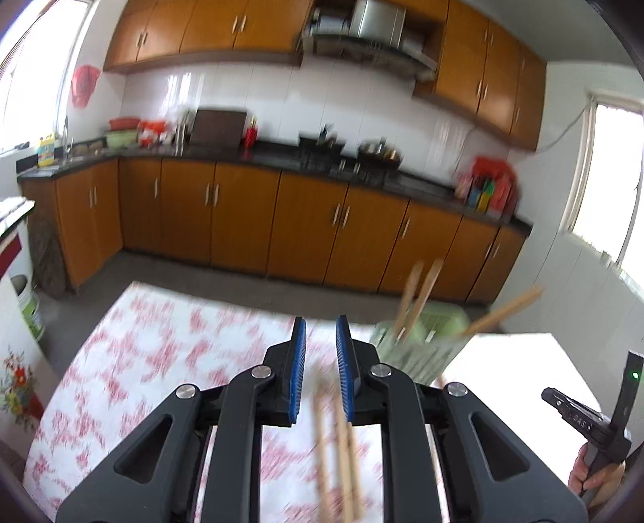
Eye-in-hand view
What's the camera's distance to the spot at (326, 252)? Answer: Roughly 150.4 centimetres.
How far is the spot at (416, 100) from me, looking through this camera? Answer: Roughly 152.6 centimetres.
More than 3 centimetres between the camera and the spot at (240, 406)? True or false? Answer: True.
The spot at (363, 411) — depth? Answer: Roughly 6.6 centimetres.
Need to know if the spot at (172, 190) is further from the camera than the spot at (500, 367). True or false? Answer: True.
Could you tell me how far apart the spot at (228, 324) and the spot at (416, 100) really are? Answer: Roughly 198.0 centimetres.
